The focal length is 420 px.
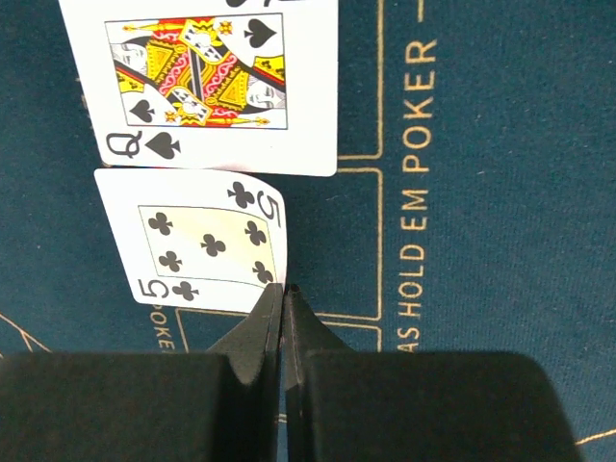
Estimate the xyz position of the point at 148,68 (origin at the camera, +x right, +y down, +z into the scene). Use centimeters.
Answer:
(-5.1, -5.2, 13.1)

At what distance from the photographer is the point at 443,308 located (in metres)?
0.148

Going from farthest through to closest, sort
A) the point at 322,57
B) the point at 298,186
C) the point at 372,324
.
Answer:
the point at 372,324, the point at 298,186, the point at 322,57

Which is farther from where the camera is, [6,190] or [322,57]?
[6,190]

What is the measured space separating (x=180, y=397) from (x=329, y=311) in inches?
5.19

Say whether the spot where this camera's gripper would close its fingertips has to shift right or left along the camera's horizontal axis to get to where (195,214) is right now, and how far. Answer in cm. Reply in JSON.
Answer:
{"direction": "left", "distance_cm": 3.4}

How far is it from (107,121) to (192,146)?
3.3cm

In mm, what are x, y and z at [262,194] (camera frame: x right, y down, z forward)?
(-16, -12, 141)

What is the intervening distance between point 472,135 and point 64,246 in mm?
168

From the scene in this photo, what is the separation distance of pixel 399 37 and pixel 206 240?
0.096 metres

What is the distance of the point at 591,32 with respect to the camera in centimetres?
10.2

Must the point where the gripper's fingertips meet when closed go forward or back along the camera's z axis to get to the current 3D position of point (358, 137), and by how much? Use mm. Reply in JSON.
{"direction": "back", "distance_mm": 22}

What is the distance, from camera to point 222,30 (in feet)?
0.395

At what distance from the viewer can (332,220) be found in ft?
0.465

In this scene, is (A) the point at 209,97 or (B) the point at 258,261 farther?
(B) the point at 258,261

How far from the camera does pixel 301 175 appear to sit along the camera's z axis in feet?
0.447

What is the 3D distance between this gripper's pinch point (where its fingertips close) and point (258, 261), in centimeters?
1.6

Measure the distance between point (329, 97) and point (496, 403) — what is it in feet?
0.346

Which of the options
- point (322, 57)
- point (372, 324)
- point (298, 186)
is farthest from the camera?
point (372, 324)

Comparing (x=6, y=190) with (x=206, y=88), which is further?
(x=6, y=190)

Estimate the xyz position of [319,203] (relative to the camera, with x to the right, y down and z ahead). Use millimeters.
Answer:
(3, -9, 140)

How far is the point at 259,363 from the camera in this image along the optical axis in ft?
0.250

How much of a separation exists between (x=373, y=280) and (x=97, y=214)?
0.370 ft

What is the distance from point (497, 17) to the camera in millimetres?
105

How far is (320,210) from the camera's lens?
14.1 cm

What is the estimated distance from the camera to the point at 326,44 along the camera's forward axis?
0.116 m

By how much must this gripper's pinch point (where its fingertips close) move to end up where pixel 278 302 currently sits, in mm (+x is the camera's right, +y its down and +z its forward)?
(0, 1, -28)
